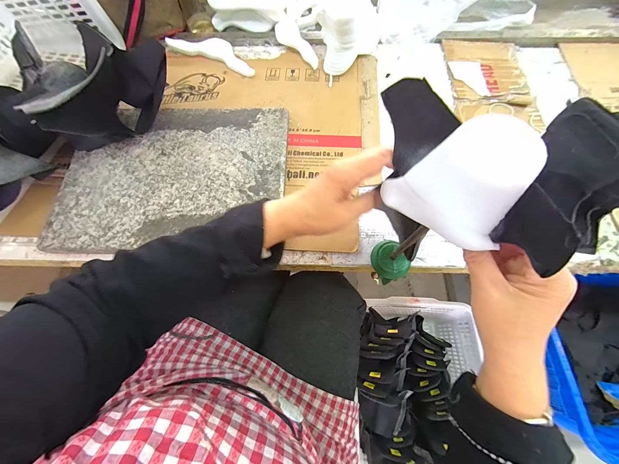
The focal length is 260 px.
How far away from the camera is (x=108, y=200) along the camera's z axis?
1.507ft

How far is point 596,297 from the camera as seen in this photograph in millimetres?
1022

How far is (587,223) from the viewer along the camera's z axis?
392 millimetres

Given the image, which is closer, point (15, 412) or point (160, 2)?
point (15, 412)

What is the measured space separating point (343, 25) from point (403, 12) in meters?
0.230

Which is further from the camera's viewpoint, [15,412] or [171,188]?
[171,188]

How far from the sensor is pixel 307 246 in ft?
1.451

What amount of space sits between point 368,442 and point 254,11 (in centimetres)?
133.1

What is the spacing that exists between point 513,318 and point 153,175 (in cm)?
54.4

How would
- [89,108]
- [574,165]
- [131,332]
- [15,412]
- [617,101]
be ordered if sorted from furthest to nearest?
[617,101] → [89,108] → [574,165] → [131,332] → [15,412]

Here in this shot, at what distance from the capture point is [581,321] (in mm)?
1008

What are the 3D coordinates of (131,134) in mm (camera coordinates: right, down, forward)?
(-343, -188, 509)

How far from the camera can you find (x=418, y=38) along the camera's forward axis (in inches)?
23.59

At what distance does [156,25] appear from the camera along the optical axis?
0.631 metres

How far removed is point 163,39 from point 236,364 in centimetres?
73.8

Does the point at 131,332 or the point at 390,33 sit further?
the point at 390,33

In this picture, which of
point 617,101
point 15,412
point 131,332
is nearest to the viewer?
point 15,412

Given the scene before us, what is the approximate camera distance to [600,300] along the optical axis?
101.4 centimetres

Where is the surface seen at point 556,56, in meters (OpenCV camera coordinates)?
(0.566, -0.402, 0.606)

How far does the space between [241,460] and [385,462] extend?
91.7cm

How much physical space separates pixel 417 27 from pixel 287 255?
0.601m

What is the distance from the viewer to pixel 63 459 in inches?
6.46

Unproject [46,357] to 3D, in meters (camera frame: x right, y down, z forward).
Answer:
(-0.196, 0.094, 0.198)
